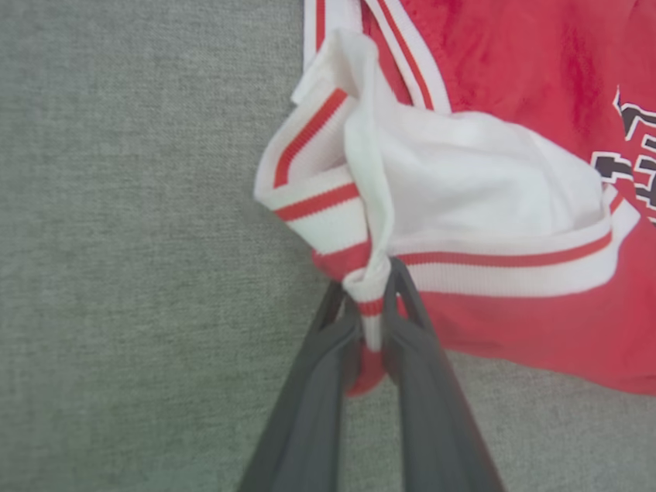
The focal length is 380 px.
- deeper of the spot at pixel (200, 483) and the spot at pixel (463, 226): spot at pixel (200, 483)
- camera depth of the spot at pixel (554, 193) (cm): 10.2
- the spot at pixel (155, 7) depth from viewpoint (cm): 14.7
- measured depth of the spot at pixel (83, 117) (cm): 13.6
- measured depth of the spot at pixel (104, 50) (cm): 14.1
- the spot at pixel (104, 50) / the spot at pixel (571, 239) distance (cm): 16.6
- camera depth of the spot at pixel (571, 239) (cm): 10.0
